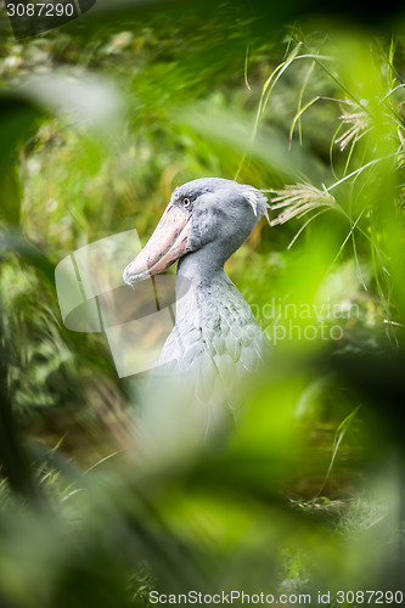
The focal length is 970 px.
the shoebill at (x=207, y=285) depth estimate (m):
2.21
